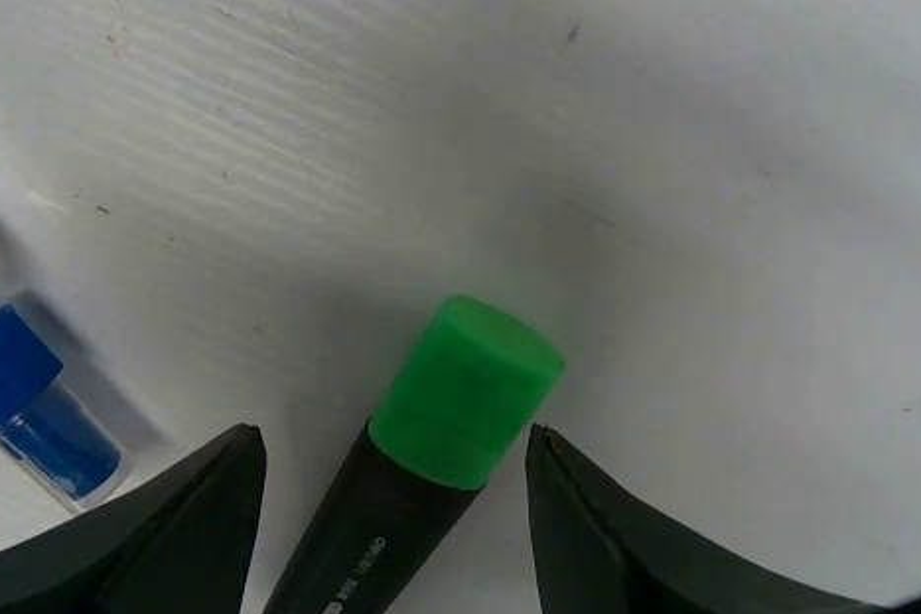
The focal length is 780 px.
Input: What forward distance along the gripper's axis separates the fingertips from the green highlighter at pixel (480, 370)?
Output: 0.007m.
Input: Gripper pointing at the green highlighter at pixel (480, 370) with under 0.009m of offset from its axis?
1: Yes 2: No
Output: 2
